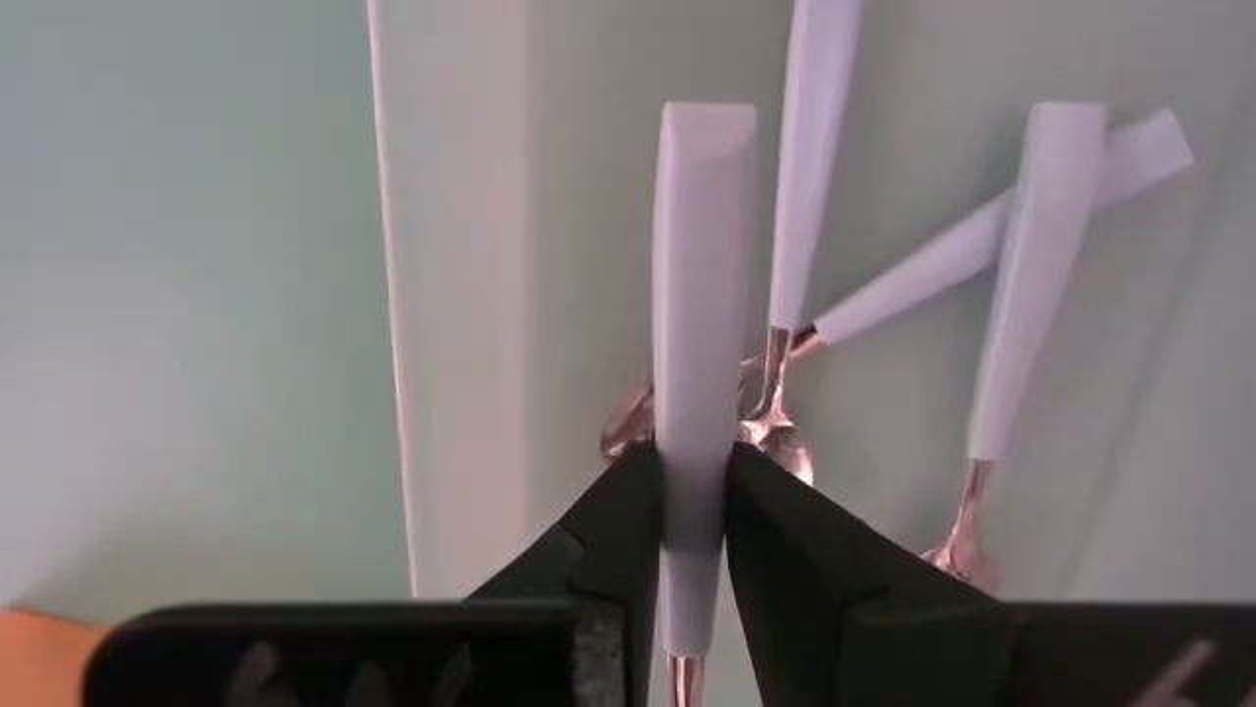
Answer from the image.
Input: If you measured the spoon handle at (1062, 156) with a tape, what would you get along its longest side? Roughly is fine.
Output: 9 cm
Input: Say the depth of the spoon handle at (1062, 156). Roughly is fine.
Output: 15 cm
